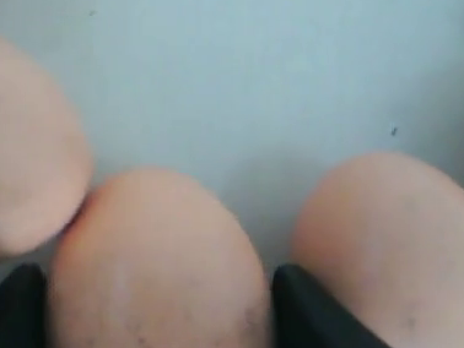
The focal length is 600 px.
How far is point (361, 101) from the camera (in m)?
0.157
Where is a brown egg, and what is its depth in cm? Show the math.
Location: (160, 302)
Edges: (49, 317), (270, 317)
Size in pixels = 270 - 49 = 221 px
True size ≈ 3.8 cm
Depth = focal length × true size / size in pixels = 600 × 3.8 / 221 = 10.3 cm
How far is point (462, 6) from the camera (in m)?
0.167
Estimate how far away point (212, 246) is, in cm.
10.3
